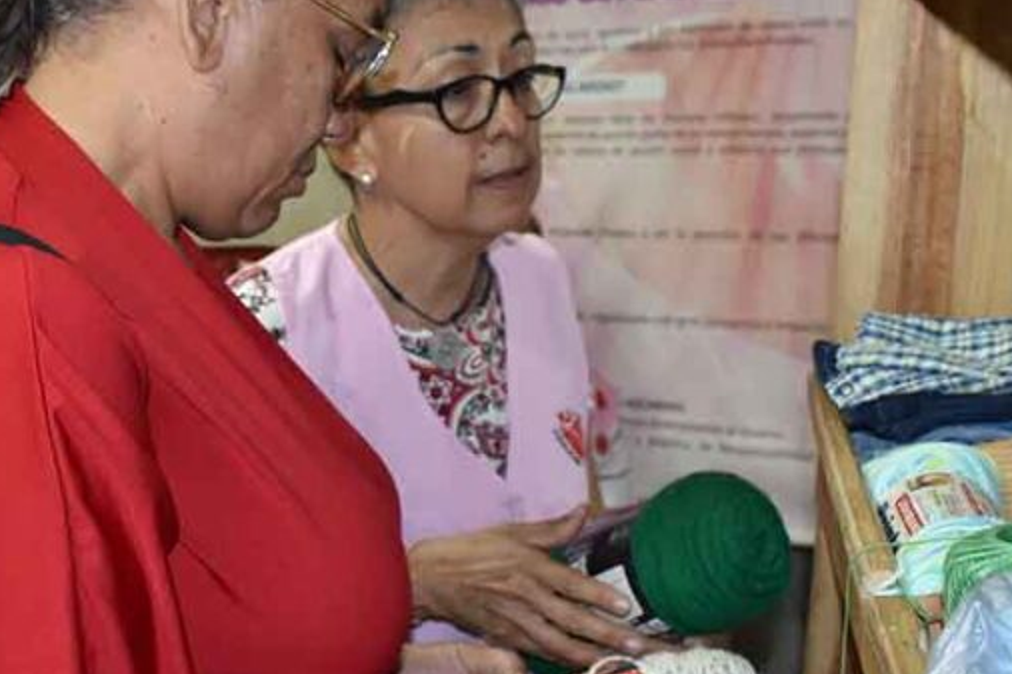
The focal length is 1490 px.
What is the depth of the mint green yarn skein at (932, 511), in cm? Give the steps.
Edges: (930, 440), (930, 598)
Actual span ~ 10.3 cm
Span in pixels = 598 - 440 = 158 px
Depth = focal length * actual span / span in pixels = 1490 * 10.3 / 158 = 97.1 cm
